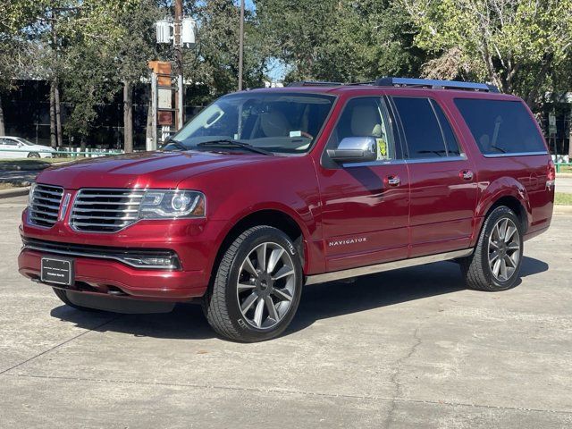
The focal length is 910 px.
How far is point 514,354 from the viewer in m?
6.45

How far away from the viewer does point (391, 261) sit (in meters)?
7.68

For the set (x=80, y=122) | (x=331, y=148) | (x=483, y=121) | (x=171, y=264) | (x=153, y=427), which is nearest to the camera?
(x=153, y=427)

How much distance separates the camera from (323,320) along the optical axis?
7.50 meters

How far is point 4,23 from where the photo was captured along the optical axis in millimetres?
20188

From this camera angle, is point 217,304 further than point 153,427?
Yes

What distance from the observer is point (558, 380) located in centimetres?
582

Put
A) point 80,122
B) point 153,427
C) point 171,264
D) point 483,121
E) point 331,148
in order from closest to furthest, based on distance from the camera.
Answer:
point 153,427
point 171,264
point 331,148
point 483,121
point 80,122

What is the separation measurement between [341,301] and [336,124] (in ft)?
6.09

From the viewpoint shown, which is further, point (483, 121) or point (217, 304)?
point (483, 121)

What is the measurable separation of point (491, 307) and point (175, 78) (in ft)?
79.5

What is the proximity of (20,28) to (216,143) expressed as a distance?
49.9 feet

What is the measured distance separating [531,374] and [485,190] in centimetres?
295

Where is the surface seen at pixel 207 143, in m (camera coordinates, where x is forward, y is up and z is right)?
(7.41, 0.58, -0.64)

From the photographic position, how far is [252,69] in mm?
54594

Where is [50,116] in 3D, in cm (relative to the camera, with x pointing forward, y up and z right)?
(5741, 617, -1485)

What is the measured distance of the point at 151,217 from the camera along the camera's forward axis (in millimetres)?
6113

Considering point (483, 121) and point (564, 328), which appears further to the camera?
point (483, 121)

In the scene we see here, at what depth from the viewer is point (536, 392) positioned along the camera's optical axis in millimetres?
5523

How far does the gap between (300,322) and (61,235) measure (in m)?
2.11

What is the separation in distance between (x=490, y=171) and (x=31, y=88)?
52587 millimetres

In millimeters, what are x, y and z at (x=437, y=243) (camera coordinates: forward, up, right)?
(8070, -257, 1342)

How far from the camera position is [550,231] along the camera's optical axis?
47.7ft
